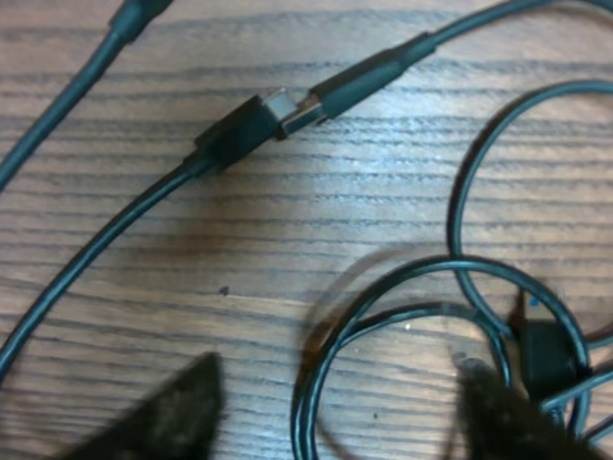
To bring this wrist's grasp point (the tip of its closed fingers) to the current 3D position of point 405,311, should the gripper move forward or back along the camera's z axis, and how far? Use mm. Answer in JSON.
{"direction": "forward", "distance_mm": 45}

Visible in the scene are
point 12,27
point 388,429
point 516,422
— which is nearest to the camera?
point 516,422

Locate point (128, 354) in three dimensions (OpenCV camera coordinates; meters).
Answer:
(-0.056, 0.040, 0.137)

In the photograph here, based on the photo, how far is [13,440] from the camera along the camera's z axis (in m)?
0.139

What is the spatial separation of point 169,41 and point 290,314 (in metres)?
0.091

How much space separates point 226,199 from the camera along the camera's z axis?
132 millimetres

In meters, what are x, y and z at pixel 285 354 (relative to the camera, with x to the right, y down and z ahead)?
(-0.007, 0.042, 0.140)

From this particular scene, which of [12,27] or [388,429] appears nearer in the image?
[12,27]

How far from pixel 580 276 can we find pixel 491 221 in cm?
4.2

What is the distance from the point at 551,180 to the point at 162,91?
5.13 inches

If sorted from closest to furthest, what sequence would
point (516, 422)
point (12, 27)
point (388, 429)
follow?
point (516, 422) → point (12, 27) → point (388, 429)

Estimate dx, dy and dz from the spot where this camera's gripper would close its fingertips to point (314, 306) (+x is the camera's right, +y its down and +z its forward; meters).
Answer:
(-0.006, -0.009, 0.044)

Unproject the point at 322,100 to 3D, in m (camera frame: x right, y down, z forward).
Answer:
(0.005, -0.039, 0.126)

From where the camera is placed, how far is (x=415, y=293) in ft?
0.458

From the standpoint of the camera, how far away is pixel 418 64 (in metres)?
0.130

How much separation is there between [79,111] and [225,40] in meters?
0.047

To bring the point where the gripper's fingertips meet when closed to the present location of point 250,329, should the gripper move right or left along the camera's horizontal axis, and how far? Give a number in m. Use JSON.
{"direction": "left", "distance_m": 0.026}

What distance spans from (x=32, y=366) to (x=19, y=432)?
2.2 cm

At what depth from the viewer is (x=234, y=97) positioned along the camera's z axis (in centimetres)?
12.9

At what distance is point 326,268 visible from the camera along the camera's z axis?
0.137 m

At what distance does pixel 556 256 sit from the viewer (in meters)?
0.141

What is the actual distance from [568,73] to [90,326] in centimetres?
17.7

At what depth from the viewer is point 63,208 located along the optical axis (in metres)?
0.130

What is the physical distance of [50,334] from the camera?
13.5 centimetres

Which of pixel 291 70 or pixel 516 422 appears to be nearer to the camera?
pixel 516 422

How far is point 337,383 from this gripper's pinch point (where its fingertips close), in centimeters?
5.1
